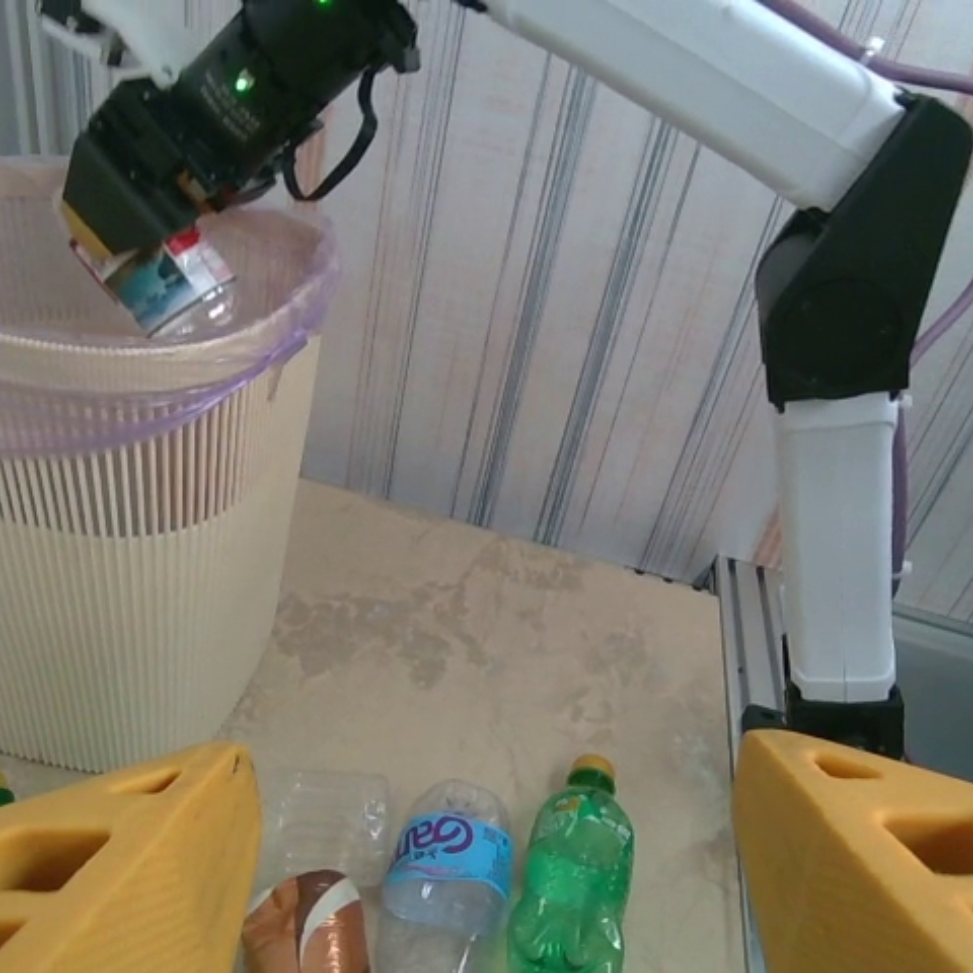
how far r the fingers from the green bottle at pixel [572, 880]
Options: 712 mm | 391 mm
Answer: 391 mm
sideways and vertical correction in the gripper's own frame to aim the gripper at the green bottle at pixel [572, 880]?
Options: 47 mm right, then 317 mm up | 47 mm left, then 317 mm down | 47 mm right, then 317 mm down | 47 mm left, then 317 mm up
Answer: 47 mm right, then 317 mm down
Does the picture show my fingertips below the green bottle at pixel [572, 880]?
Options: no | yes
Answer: no
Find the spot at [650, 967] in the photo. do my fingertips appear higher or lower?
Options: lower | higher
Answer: higher
